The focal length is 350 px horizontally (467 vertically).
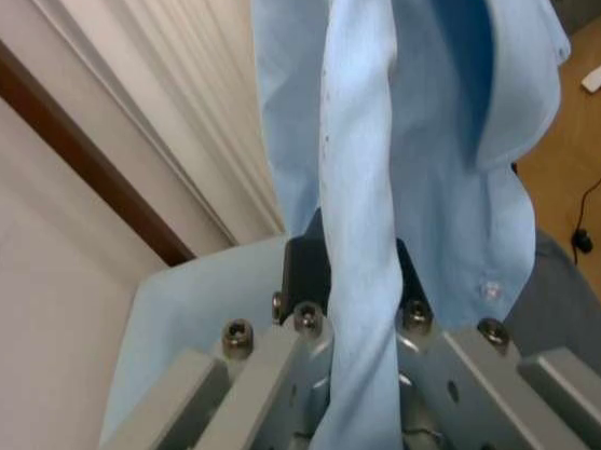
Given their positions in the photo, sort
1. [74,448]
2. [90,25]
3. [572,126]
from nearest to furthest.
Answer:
[74,448] → [90,25] → [572,126]

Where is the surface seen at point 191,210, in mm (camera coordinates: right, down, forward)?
(-348, -33, 1121)

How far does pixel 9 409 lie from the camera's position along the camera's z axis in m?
0.475

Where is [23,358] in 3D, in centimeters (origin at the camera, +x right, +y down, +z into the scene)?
(-41.3, 15.0, 51.6)

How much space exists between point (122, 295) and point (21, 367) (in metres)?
0.232

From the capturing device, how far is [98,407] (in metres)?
0.589

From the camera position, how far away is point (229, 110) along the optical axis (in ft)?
3.430

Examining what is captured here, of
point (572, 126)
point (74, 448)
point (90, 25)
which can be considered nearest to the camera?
point (74, 448)

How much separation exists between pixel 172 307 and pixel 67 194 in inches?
11.42

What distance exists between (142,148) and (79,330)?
0.497 metres

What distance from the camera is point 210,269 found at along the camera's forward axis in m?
0.662

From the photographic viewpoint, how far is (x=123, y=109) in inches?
37.91

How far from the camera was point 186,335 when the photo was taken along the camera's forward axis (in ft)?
2.045

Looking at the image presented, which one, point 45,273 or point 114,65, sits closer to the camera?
point 45,273

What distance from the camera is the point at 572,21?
1362mm

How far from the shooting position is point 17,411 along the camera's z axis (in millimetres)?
483

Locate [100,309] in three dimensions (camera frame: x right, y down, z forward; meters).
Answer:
(-0.388, 0.123, 0.675)

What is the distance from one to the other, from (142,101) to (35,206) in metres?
0.401

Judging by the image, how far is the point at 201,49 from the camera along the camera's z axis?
0.930 metres

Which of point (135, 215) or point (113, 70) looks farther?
point (113, 70)

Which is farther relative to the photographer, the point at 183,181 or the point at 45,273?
the point at 183,181

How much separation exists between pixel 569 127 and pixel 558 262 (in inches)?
32.34

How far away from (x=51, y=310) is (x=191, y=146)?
22.35 inches
